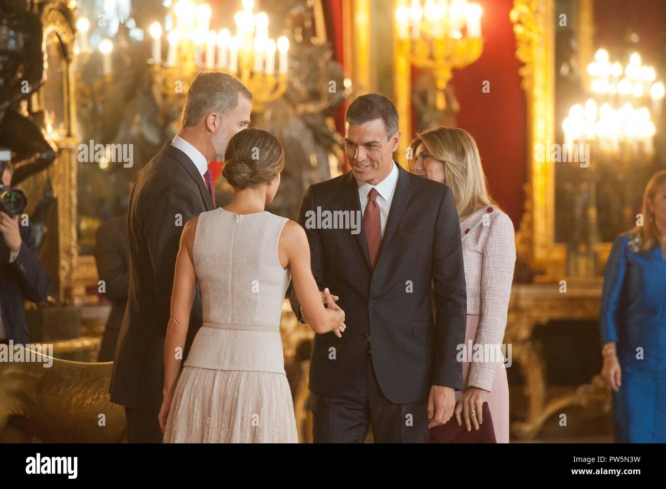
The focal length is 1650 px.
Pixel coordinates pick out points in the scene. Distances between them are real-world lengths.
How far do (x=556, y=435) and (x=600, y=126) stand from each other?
2.91m

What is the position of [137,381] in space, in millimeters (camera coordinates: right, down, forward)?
(-661, 464, 5570)

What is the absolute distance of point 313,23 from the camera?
1441cm

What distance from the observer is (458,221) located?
19.3 ft

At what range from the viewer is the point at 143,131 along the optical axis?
1279cm

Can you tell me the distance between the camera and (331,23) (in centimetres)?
1480

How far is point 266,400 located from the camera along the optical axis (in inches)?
197

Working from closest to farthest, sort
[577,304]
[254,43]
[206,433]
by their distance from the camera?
[206,433], [254,43], [577,304]

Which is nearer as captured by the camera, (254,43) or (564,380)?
(254,43)

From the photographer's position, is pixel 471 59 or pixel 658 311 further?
pixel 471 59

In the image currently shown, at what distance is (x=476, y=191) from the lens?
652 centimetres

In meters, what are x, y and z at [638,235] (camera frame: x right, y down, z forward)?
(1.65, -0.05, 8.91)

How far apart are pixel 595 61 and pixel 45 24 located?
669 cm

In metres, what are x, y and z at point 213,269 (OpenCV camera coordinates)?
(-0.37, 0.08, 5.06)

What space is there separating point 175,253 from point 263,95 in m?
7.75

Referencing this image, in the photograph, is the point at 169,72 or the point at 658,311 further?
the point at 169,72

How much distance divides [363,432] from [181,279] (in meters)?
1.03

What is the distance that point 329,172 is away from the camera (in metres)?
14.2

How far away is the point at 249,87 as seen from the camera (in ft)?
43.3

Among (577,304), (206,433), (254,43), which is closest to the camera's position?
(206,433)

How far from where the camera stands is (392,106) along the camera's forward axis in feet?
19.3

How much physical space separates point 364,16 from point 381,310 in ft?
30.6

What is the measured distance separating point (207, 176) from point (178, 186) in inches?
18.1
